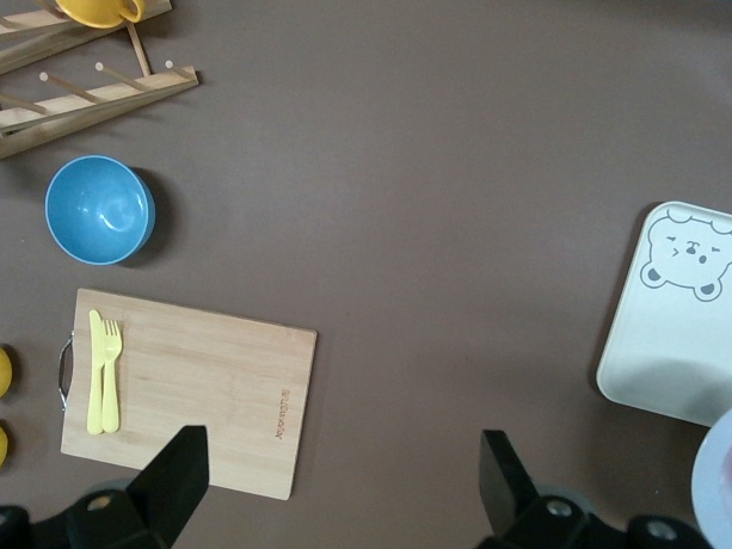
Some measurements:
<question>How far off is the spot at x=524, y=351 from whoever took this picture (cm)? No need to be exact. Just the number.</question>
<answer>60</answer>
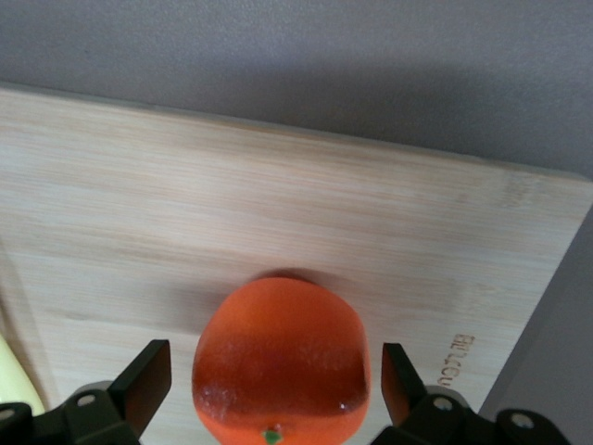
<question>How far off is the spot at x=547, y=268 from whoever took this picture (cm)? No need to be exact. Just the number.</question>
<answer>16</answer>
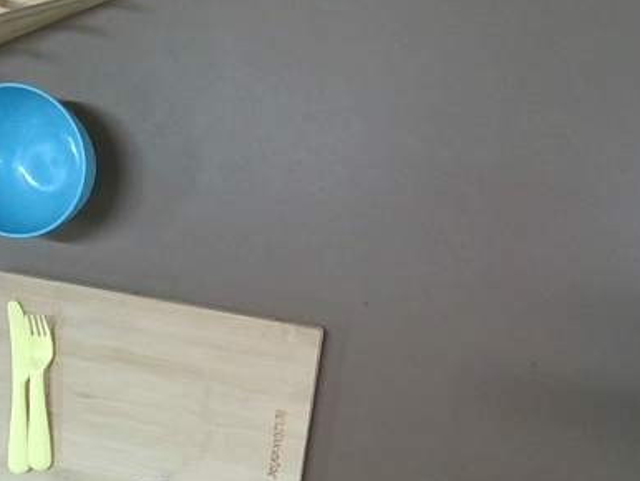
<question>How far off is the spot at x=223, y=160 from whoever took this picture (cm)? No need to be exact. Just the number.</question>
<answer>63</answer>
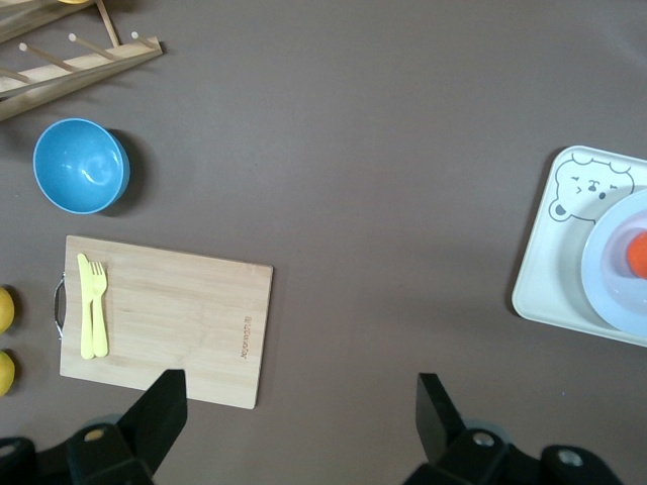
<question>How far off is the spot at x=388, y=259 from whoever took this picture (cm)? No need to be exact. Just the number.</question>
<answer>60</answer>
